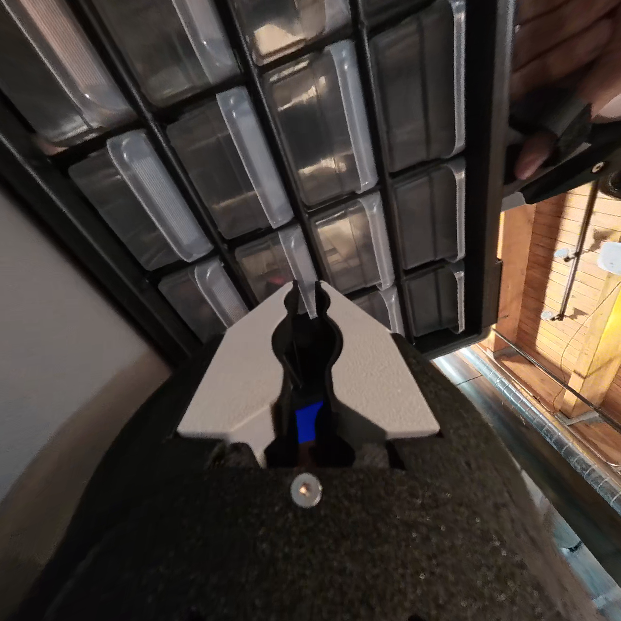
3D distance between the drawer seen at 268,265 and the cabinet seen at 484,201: 120 mm
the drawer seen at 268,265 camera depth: 145 mm
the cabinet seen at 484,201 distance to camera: 138 mm
